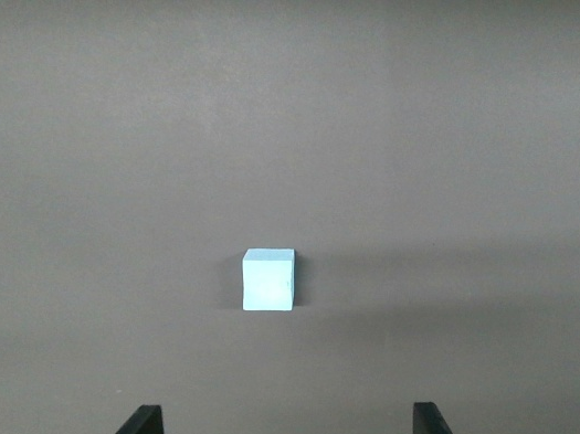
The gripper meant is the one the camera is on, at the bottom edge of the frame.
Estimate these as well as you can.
The light blue block @ (267, 267) lies ahead of the gripper tips, along the gripper axis, by 33.5 cm.
Lining the jaws up with the light blue block @ (267, 267) requires a translation of 4.7 cm left and 3.5 cm up.
